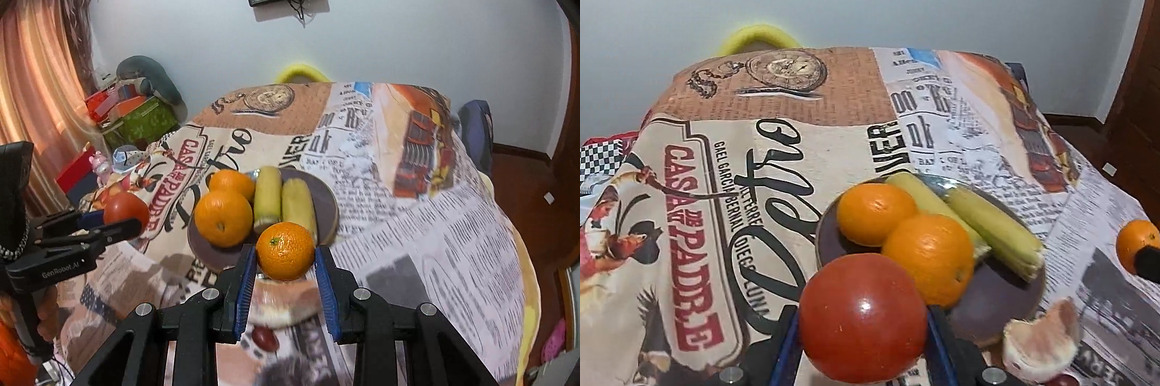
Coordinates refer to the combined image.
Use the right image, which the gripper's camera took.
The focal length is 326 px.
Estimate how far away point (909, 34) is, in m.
1.158
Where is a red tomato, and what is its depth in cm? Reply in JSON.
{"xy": [864, 318], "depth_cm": 9.6}
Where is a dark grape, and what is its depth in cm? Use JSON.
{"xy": [1062, 382], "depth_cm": 18.2}
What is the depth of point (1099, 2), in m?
1.092
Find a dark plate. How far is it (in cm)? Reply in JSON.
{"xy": [997, 308], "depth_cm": 23.0}
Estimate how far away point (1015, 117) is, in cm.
42.6
